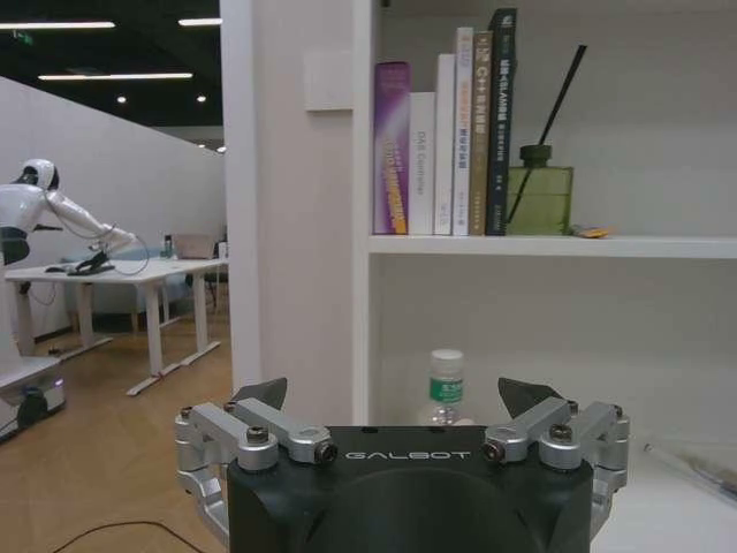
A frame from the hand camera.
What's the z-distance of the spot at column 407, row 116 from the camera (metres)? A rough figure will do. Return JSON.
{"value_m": 0.5}
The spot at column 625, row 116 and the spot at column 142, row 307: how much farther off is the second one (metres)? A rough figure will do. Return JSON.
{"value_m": 3.5}
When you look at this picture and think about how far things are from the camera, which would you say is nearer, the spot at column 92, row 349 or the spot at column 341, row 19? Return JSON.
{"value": "spot at column 341, row 19"}
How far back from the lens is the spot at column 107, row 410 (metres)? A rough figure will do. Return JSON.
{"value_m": 2.6}
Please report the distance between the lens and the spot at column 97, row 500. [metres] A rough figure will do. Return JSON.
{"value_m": 1.8}
